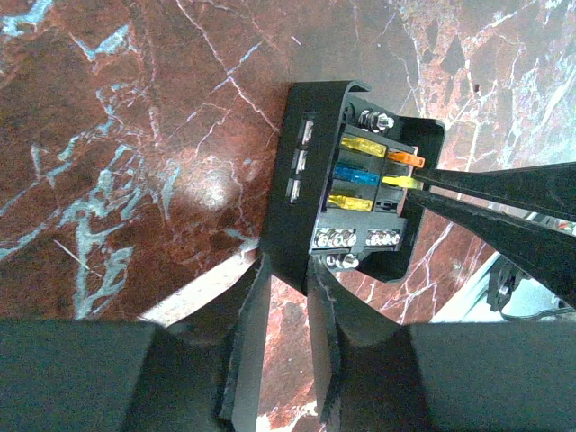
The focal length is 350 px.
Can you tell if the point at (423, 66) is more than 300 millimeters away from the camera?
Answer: no
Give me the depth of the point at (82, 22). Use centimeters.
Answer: around 9.9 centimeters
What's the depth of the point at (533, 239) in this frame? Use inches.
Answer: around 4.7 inches
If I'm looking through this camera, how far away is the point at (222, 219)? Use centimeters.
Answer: around 14.8 centimeters
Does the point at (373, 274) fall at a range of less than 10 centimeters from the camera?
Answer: no
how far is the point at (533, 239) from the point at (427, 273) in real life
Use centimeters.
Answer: around 18.0 centimeters
